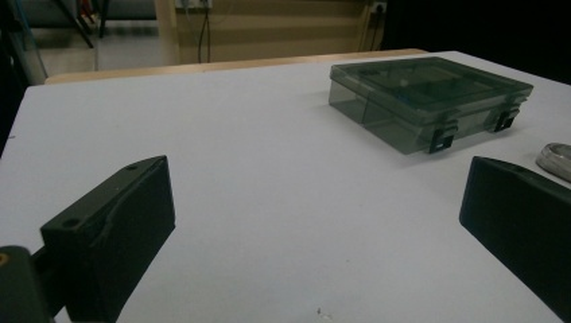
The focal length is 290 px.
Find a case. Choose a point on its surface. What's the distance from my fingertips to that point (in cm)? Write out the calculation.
Where the fingertips would meet: pixel (311, 166), depth ≈ 11.2 cm
Case: pixel (419, 96), depth ≈ 29.7 cm
Ahead = object depth - fingertip depth = 29.7 - 11.2 = 18.5 cm
Right of the fingertips ≈ 12.7 cm
Down from the fingertips ≈ -6.9 cm
Straight-line distance = √(ahead² + right² + down²) = √(18.5² + 12.7² + (-6.9)²) = 23.5 cm
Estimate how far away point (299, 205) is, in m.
0.212
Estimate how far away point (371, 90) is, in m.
0.297
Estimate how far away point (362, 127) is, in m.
0.321
